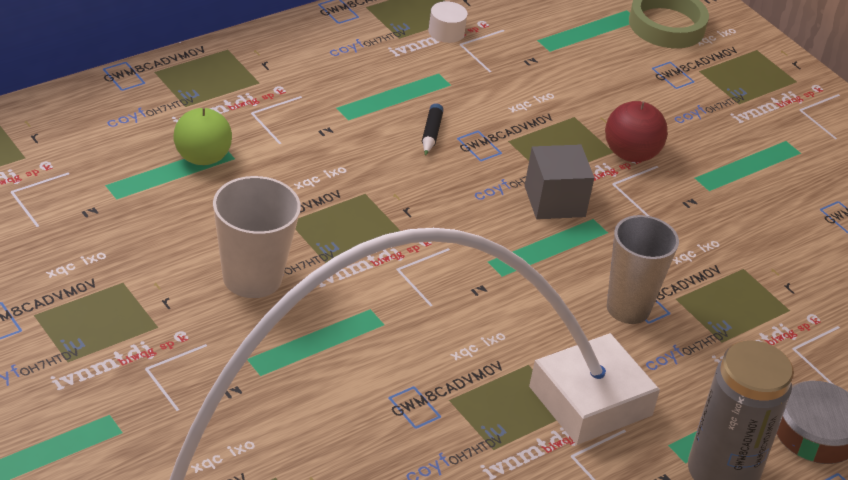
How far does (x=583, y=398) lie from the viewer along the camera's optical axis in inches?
67.50

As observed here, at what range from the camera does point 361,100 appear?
2088 mm

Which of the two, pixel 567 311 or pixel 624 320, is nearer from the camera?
pixel 567 311

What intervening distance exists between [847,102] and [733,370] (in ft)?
2.261

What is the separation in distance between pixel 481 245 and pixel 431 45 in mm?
719

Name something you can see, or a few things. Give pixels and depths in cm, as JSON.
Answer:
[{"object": "can", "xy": [816, 422], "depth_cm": 173.3}, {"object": "cup", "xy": [255, 251], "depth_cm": 177.0}]

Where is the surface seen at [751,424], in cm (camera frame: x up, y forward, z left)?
(-16.6, 162.1, -29.5)

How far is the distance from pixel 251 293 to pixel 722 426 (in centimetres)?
49.5

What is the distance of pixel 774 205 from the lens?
202.7 centimetres

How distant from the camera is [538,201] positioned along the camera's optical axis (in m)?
1.952

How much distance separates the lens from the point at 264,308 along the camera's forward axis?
5.959ft

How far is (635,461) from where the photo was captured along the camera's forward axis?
5.633 ft

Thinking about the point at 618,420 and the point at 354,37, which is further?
the point at 354,37

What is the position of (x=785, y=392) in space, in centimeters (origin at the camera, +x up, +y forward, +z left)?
(-13.7, 161.2, -32.4)

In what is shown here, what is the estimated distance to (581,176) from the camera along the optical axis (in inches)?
76.31

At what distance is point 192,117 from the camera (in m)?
1.940

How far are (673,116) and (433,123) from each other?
0.298 metres

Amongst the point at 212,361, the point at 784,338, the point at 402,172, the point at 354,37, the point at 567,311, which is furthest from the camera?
the point at 354,37
